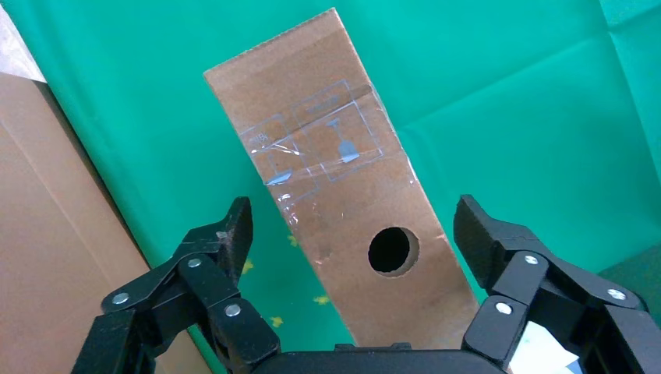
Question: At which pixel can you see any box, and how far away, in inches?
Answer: x=327, y=172, 5.0 inches

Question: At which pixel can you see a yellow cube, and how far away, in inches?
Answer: I can't answer that: there isn't a yellow cube in the photo.

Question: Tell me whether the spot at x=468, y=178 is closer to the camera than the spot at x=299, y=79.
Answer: no

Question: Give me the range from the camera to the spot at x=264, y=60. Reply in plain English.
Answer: Approximately 4.8 inches.

